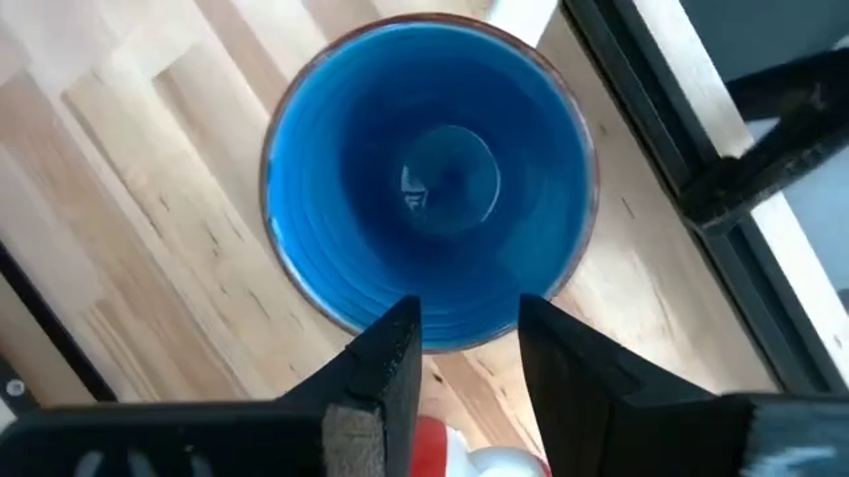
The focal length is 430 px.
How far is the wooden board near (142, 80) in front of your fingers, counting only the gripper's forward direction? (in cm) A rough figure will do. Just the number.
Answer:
13
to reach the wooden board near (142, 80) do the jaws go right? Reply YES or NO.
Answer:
NO.
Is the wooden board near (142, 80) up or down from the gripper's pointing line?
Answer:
up
